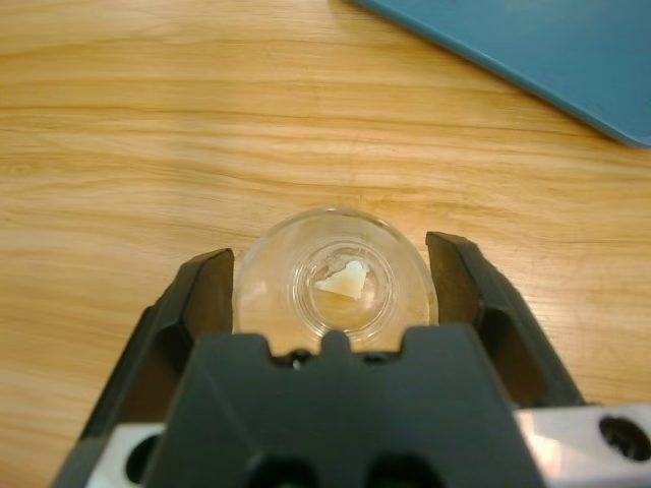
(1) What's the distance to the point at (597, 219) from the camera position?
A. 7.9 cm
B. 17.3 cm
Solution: B
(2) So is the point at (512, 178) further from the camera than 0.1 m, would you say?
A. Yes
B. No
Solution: A
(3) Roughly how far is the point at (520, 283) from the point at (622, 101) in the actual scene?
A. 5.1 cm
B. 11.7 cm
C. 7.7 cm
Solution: B
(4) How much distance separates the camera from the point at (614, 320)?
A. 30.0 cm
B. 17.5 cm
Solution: B
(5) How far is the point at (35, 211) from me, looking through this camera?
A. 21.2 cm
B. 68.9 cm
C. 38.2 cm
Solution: A
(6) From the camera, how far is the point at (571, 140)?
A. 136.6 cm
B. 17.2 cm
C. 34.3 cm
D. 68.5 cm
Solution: B
